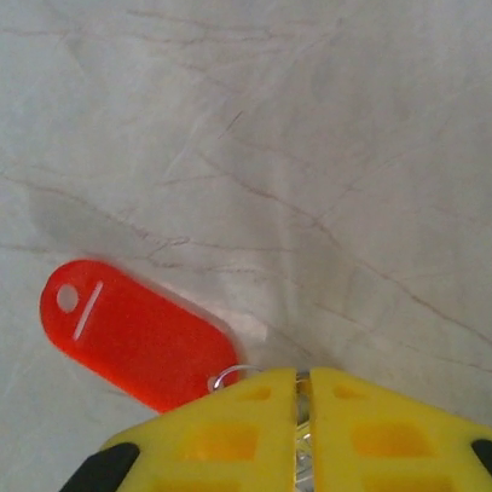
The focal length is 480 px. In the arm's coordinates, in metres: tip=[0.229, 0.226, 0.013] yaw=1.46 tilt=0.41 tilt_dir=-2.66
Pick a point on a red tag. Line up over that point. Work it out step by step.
Red tag: pixel (148, 345)
Going straight down, the gripper lands at: (306, 382)
Offset right in the image ≈ -0.034 m
Offset up in the image ≈ 0.006 m
Image right, in the arm's axes = (cos(yaw), sin(yaw)) = (cos(1.46), sin(1.46)) = (0.111, 0.994)
Image up, in the arm's axes = (-sin(yaw), cos(yaw)) = (-0.994, 0.111)
Move = offset right · image right + offset up · image up = -0.034 · (0.111, 0.994) + 0.006 · (-0.994, 0.111) = (-0.010, -0.033) m
Target = tip + move = (0.229, 0.226) + (-0.010, -0.033) = (0.219, 0.193) m
Distance to move = √((-0.010)² + (-0.033)²) = 0.034 m
Lined up to begin with (within 0.02 m)? 0.034 ≥ 0.02, so no
